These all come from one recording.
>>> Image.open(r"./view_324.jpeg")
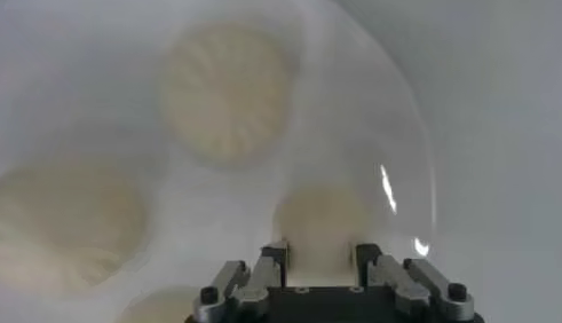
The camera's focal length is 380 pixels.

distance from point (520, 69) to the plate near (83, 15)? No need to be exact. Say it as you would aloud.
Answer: Thirty-one centimetres.
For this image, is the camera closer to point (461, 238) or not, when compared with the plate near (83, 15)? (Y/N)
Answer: N.
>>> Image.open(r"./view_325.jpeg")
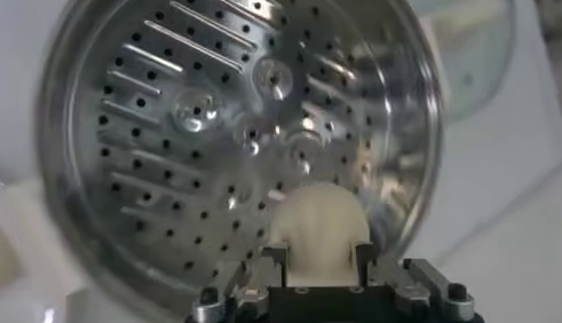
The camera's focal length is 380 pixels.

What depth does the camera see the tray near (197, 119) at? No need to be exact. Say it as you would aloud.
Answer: Thirty-two centimetres.
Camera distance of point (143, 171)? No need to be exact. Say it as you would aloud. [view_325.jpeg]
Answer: Thirty-one centimetres.
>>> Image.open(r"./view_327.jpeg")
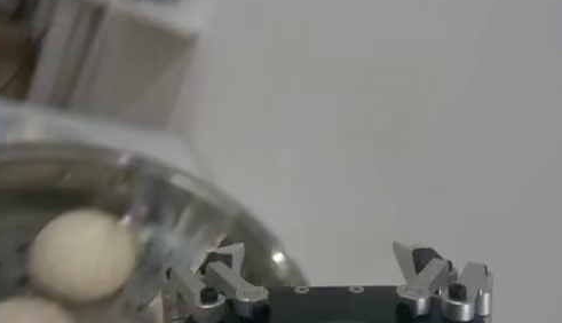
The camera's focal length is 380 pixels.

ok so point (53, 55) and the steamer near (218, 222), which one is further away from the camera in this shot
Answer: Point (53, 55).
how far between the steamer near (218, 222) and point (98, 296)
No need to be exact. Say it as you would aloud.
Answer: Thirteen centimetres.
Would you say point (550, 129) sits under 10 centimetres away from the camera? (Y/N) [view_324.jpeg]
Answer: N.
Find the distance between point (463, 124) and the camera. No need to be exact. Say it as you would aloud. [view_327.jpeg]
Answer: Forty-six centimetres.
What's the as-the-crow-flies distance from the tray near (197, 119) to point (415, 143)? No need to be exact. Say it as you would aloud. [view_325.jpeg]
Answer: Nineteen centimetres.
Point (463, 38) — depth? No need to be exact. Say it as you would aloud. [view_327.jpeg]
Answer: Forty-seven centimetres.
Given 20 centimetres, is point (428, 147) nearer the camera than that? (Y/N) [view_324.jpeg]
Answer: N.
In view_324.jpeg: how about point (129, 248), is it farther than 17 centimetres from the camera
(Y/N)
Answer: Y.
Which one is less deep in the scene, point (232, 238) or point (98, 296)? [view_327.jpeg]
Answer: Point (98, 296).
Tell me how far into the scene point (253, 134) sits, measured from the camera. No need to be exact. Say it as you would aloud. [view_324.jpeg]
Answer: Twenty-five centimetres.
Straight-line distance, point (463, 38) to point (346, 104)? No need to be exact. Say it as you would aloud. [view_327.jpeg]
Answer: Nineteen centimetres.
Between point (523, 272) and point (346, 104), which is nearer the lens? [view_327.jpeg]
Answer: Point (523, 272).
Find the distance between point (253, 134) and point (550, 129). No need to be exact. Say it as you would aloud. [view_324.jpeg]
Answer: Twenty-five centimetres.
